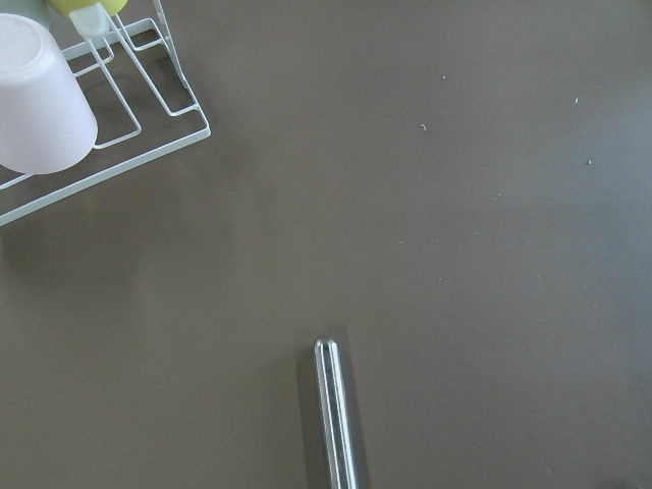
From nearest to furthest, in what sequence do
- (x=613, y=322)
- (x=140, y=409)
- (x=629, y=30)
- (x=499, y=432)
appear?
1. (x=140, y=409)
2. (x=499, y=432)
3. (x=613, y=322)
4. (x=629, y=30)

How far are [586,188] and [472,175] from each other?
0.121 metres

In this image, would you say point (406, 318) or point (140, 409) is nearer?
point (140, 409)

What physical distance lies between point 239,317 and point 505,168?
301 mm

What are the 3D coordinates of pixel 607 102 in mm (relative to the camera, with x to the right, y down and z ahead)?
(306, -158, 514)

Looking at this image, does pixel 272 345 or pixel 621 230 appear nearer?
pixel 272 345

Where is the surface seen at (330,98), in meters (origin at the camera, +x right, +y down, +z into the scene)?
(0.004, -0.150, 0.477)

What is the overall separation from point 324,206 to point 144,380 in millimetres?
218

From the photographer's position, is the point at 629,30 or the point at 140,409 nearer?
the point at 140,409

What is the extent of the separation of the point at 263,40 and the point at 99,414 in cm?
38.1

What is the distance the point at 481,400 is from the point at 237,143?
1.070 feet

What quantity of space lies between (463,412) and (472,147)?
25.7cm

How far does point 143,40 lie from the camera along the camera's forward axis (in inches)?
18.42

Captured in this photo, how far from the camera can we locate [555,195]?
479 millimetres

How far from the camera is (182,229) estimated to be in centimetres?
42.8

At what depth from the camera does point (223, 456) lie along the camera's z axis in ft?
1.265

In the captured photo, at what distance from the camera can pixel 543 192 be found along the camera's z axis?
478 mm

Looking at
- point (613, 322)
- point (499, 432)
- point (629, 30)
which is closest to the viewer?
point (499, 432)

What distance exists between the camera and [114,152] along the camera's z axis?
437 mm

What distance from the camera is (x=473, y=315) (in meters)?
0.438

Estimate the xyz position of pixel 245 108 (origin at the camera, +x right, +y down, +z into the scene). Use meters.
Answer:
(-0.080, -0.136, 0.464)

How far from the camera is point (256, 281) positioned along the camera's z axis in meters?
0.424

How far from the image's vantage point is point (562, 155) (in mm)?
491
